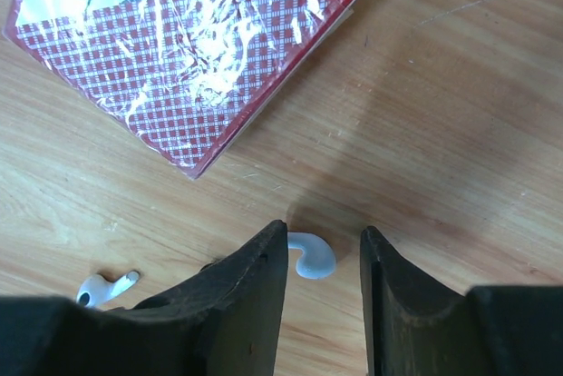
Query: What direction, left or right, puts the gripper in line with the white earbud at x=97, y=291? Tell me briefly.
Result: Pretty sure it's left.
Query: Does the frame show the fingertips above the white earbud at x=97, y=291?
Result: Yes.
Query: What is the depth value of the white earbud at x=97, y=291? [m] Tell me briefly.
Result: It's about 0.186 m away.
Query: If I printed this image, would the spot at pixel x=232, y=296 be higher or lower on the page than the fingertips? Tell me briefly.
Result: The spot at pixel x=232, y=296 is lower in the image.
